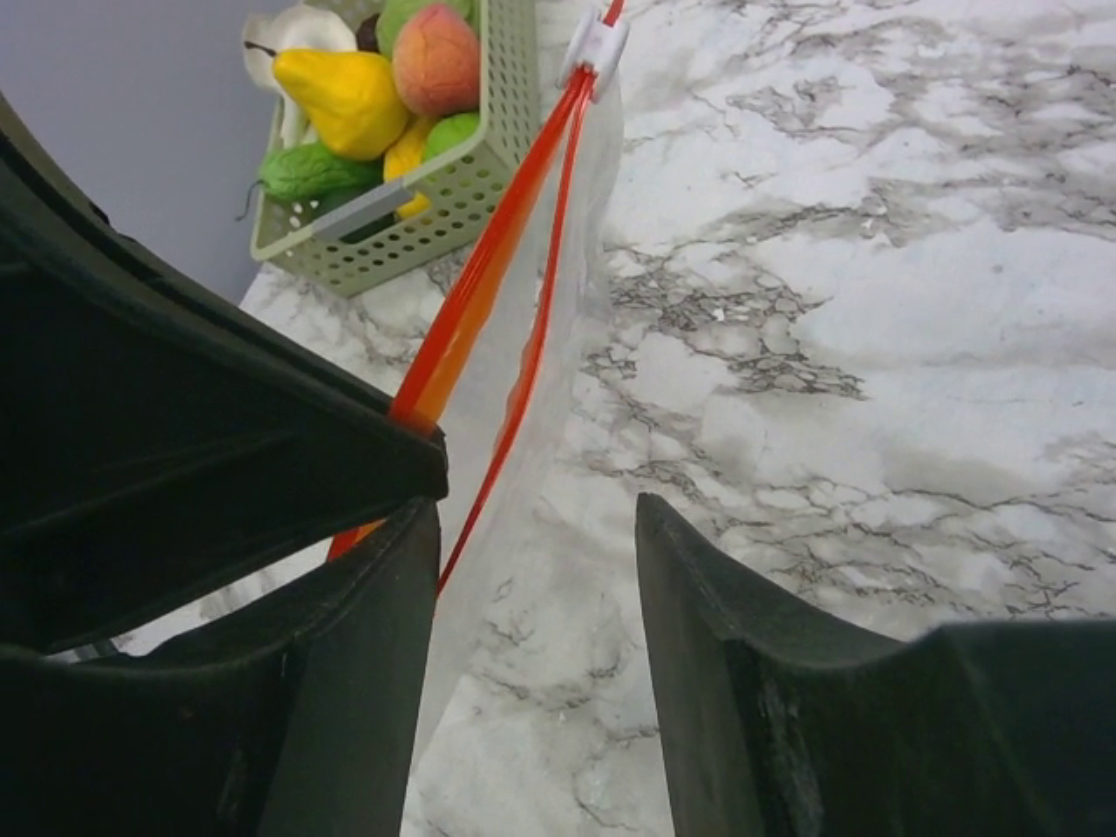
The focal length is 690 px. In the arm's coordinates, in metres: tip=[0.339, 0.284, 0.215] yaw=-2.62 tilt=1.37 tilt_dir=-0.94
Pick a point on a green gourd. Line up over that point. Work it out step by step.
Green gourd: at (300, 173)
Spot straight below the gripper: (768, 641)
Error right in the image: about -0.265 m
Error up in the image: about 0.343 m
Image right, in the arm's axes = (cos(yaw), sin(yaw)) = (cos(-2.62), sin(-2.62)) = (-0.867, -0.498)
Image up, in the arm's axes = (-sin(yaw), cos(yaw)) = (0.498, -0.867)
Move = error right * image right + error up * image up = -0.265 * (-0.867, -0.498) + 0.343 * (0.498, -0.867) = (0.401, -0.165) m
Target = tip + move = (0.339, 0.284) + (0.401, -0.165) = (0.740, 0.119) m
Distance to move = sqrt(0.401^2 + (-0.165)^2) = 0.434 m
Already lined up (within 0.02 m)? 0.434 >= 0.02, so no
